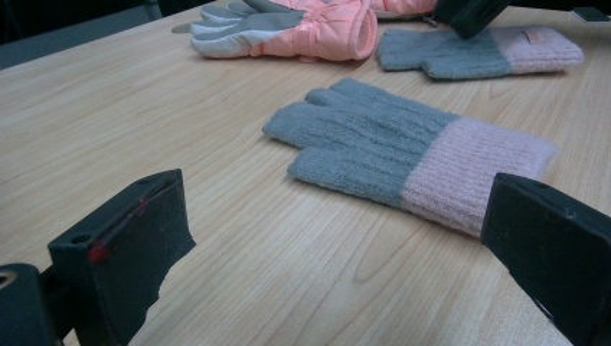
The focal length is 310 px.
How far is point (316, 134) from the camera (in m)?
0.198
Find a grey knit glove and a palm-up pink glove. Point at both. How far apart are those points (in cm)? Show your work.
Grey knit glove: pixel (516, 49), depth ≈ 26.3 cm
Palm-up pink glove: pixel (324, 29), depth ≈ 27.8 cm
Offset in the image plane ≈ 16.3 cm
Depth offset = 27.8 − 26.3 = 1.5 cm
Straight-line distance = √(offset in the image plane² + depth offset²) = √(16.3² + 1.5²) = 16.4 cm
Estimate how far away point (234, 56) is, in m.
0.326
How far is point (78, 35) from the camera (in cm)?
133.6
